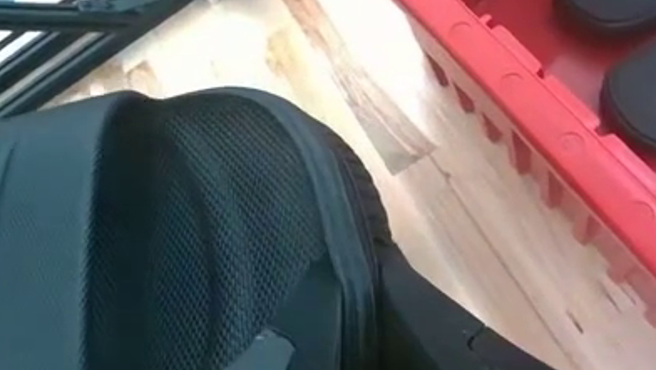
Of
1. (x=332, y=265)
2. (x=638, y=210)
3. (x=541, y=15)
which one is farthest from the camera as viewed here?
(x=541, y=15)

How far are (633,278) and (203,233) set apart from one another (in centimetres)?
32.0

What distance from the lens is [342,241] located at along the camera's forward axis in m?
0.099

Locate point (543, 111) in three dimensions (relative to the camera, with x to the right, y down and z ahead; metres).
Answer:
(0.079, -0.027, 0.204)

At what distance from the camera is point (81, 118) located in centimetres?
12.5

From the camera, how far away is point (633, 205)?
0.184 metres

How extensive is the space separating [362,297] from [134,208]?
0.190ft

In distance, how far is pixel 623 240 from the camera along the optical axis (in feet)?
0.603

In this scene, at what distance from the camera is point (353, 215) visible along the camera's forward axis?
0.103m

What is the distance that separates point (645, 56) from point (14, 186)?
1.235 feet

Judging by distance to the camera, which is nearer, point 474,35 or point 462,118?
point 474,35

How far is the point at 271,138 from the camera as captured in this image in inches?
4.64

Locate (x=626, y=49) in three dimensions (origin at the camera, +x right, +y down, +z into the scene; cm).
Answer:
(21.0, -9.5, 38.9)

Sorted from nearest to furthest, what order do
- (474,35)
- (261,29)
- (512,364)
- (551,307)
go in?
(512,364) → (474,35) → (551,307) → (261,29)

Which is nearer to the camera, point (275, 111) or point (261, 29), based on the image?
point (275, 111)

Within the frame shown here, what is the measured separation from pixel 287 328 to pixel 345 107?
0.400 m

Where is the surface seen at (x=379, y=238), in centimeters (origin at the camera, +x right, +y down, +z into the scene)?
(1.0, 1.0, 10.5)

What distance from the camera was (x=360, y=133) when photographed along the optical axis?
45.1 cm

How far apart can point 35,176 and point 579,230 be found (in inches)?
13.14

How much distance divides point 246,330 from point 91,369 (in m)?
0.030

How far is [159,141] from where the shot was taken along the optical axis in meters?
0.129

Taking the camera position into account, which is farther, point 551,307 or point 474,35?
point 551,307

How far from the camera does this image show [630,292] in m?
0.353
